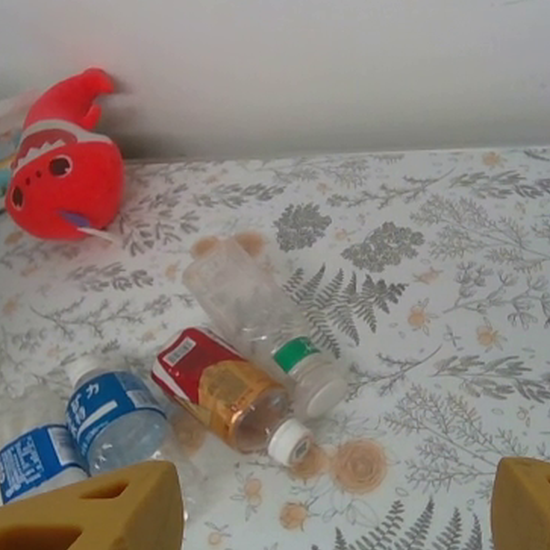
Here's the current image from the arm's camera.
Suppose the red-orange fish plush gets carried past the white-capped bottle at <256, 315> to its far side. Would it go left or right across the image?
Right

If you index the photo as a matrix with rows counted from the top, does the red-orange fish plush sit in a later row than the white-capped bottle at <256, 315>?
No

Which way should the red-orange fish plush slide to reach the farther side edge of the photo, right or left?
Right

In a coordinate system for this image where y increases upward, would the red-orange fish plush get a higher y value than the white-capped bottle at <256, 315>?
Yes

